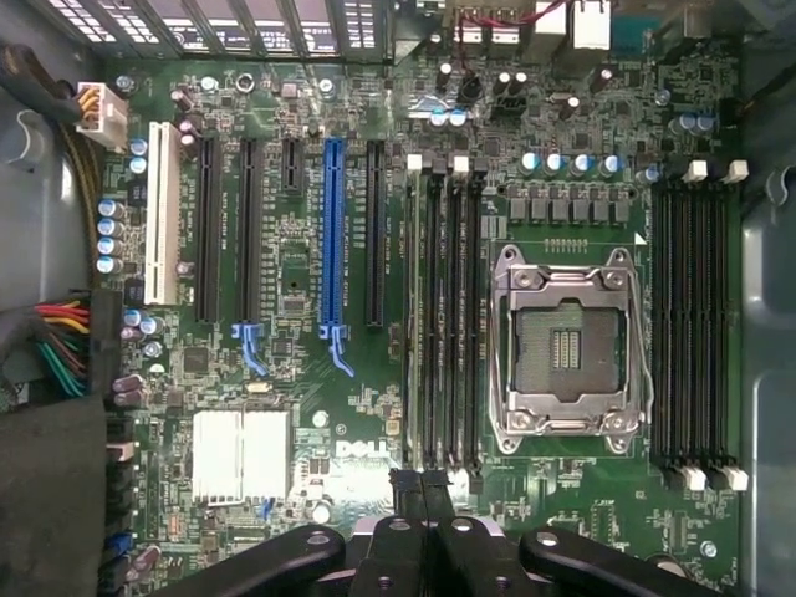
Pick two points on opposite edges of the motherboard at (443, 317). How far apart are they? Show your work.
True span ≈ 31.0 cm
Opposite edges: (125, 321), (738, 314)
Apparent span = √((738 − 125)² + (321 − 314)²) = 613 px
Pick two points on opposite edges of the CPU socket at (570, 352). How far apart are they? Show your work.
True span ≈ 8.5 cm
Opposite edges: (570, 266), (570, 435)
Apparent span = 435 − 266 = 169 px
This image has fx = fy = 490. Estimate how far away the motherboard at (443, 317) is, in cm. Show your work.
Distance = focal length × true span ÷ apparent span = 490 × 31.0 ÷ 613 = 24.8 cm
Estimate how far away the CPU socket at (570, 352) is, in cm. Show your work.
Distance = focal length × true span ÷ apparent span = 490 × 8.5 ÷ 169 = 24.6 cm
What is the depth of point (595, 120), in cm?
25.3
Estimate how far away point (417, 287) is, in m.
0.247
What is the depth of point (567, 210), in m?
0.249
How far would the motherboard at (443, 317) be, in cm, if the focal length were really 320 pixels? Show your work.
Distance = focal length × true span ÷ apparent span = 320 × 31.0 ÷ 613 = 16.2 cm
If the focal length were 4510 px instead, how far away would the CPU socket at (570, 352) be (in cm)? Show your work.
Distance = focal length × true span ÷ apparent span = 4510 × 8.5 ÷ 169 = 226.8 cm
